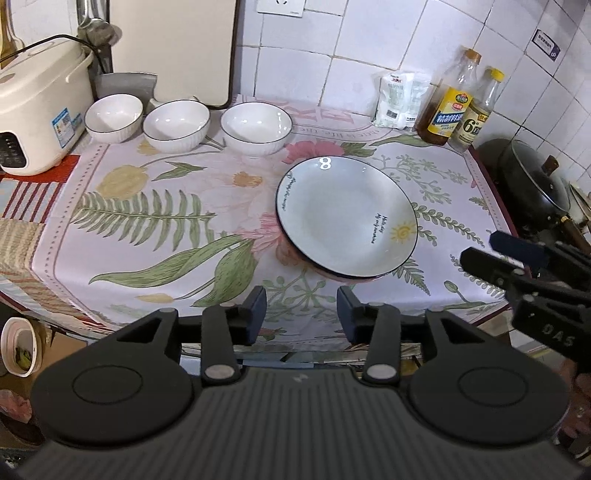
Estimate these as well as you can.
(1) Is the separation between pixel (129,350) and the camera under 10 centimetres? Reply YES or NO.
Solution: YES.
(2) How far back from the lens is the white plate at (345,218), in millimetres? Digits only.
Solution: 387
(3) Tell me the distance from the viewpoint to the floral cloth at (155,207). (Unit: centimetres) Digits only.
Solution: 36.6
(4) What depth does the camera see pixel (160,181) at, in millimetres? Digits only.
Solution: 392
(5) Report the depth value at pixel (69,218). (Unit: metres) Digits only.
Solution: 0.323
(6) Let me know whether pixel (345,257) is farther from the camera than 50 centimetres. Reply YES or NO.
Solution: NO.
